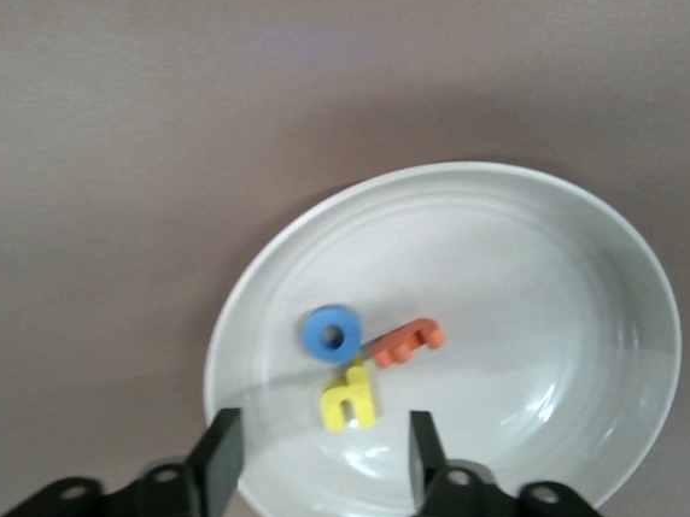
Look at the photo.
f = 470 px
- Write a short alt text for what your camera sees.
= A robot gripper hovers over a white dish holding three small colourful pieces, one blue, one orange and one yellow.
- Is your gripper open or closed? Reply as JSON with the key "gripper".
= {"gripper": "open"}
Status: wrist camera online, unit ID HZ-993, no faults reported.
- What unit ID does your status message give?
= The unit ID in my status message is HZ-993.
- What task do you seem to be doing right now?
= I seem to be reaching to pick up or place small colourful pieces in a white dish.
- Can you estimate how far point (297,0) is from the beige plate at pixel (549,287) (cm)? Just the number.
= 15.1
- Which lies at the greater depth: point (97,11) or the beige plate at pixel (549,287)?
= beige plate at pixel (549,287)
